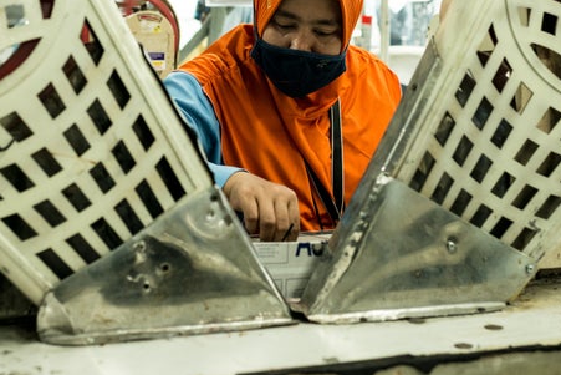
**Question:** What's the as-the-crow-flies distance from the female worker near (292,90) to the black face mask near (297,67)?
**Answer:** About 0.07m.

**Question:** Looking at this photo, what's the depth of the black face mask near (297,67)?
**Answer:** That's 1.94m.

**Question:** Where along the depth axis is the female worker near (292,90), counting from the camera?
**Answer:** Roughly 1.99m.

